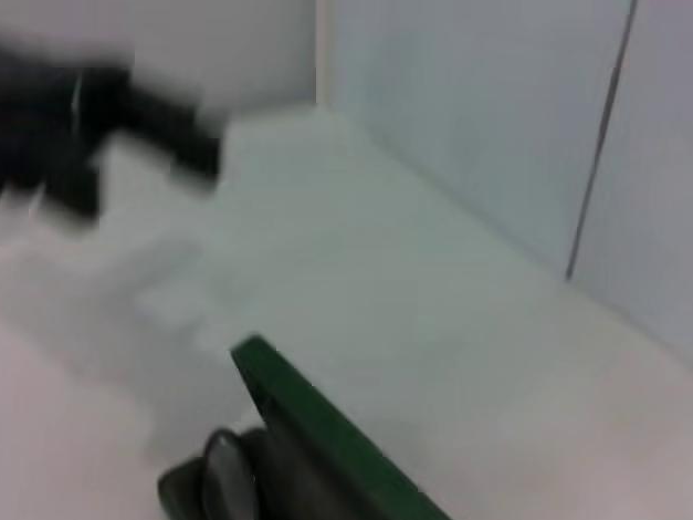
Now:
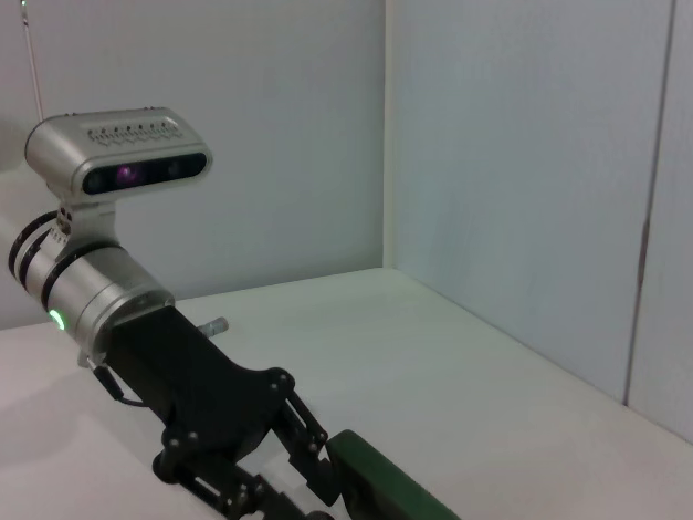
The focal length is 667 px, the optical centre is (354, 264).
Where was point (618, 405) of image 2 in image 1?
[563, 284]
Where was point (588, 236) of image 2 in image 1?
[549, 99]
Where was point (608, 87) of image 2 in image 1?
out of view
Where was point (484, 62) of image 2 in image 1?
out of view
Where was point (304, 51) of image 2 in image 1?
out of view
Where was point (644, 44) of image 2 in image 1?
out of view
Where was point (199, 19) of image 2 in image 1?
out of view
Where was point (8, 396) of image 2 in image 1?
out of view
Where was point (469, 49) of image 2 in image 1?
out of view
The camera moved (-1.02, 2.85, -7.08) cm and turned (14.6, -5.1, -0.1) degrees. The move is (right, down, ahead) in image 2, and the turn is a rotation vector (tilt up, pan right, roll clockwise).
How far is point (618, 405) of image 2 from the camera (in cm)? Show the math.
Same point in image 1: (563, 284)
Lens distortion: small
Without the rotation = (563, 284) rotated by (-14.6, 5.1, 0.1) degrees = (641, 464)
Disparity in y = 464 − 405 = 59 px
Pixels from centre = 464 − 264 = 200 px
Depth = (focal length × move down − pixels from centre × move ahead) ÷ disparity = (667 × 2.85 − 200 × (-7.08)) ÷ 59 = (1900.95 − (-1416)) ÷ 59 = 3316.95 ÷ 59 = 56.2 cm
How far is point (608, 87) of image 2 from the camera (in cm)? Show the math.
Same point in image 1: out of view, so can't triangulate
Estimated depth ≈ 50.8 cm
